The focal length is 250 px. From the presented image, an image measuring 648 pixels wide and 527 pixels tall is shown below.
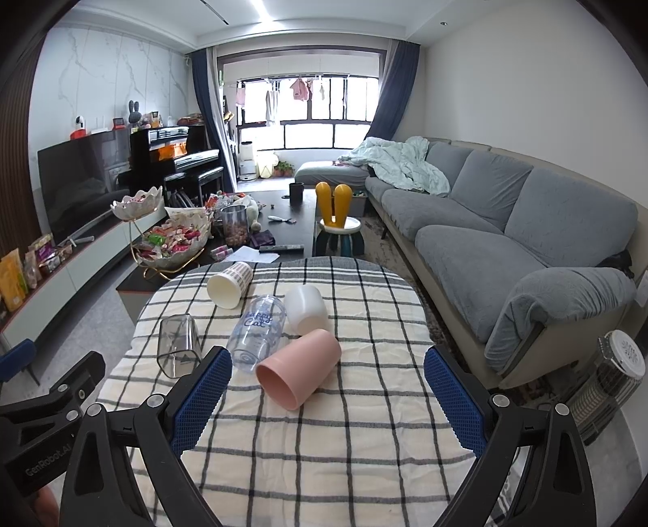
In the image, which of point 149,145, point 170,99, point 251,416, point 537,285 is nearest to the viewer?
point 251,416

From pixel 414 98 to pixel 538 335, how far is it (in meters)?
3.54

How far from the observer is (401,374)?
353 mm

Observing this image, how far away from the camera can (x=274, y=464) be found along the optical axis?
23.3cm

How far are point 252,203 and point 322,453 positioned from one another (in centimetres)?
110.3

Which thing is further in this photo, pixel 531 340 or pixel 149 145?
pixel 149 145

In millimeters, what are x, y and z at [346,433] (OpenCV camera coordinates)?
(24, 196, 275)

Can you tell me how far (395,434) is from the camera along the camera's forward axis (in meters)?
0.27

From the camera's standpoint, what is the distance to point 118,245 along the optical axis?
1445 millimetres

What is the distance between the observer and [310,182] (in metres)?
2.52

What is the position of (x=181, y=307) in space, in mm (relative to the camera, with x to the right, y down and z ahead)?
(-313, 62, 469)

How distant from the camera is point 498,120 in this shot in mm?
1409

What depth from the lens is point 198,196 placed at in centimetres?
245.6

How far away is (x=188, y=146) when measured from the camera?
2.70 metres

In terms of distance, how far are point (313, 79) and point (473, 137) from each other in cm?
294.6

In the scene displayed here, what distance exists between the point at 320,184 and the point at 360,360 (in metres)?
1.25

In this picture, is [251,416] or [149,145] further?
[149,145]
